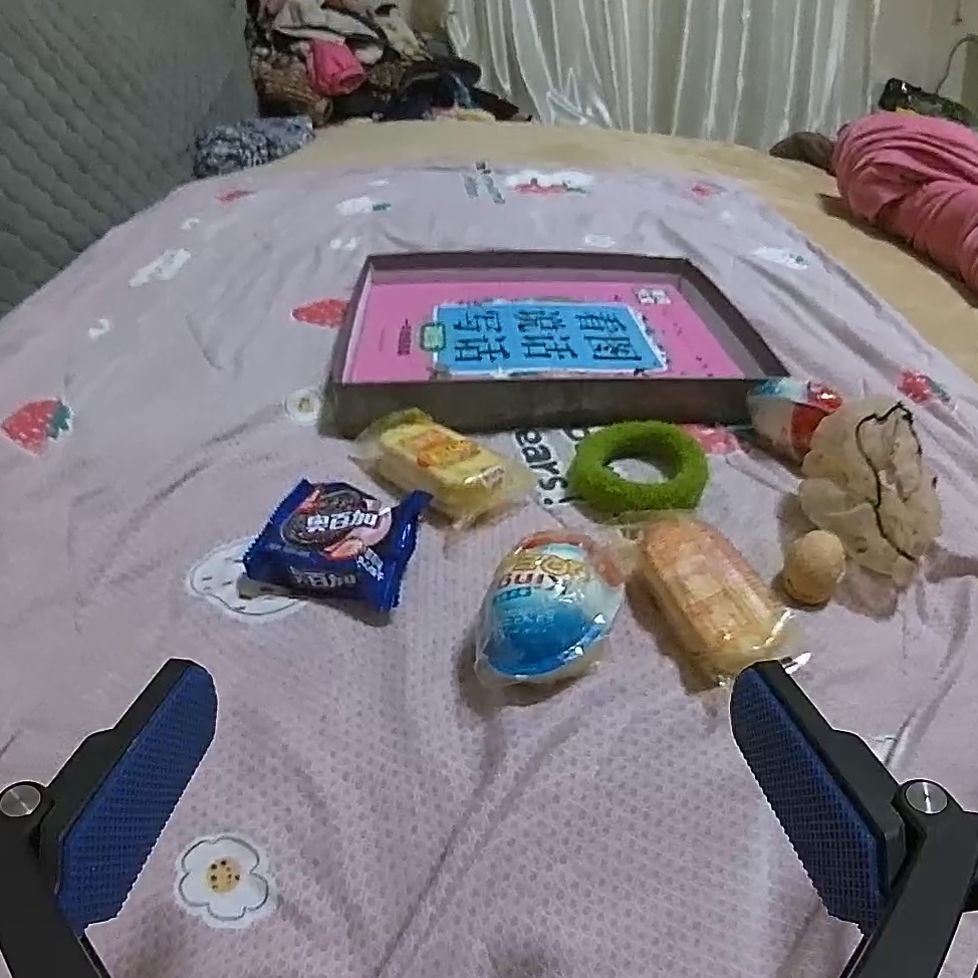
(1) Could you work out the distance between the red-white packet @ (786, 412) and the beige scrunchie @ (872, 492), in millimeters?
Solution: 95 mm
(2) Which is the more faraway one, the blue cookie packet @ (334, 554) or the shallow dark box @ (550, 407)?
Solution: the shallow dark box
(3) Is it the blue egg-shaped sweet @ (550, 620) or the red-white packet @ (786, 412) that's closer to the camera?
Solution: the blue egg-shaped sweet
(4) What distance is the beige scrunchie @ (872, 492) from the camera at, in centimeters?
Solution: 26.1 cm
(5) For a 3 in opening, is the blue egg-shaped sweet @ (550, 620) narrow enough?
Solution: yep
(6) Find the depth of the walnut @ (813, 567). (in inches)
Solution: 9.9 in
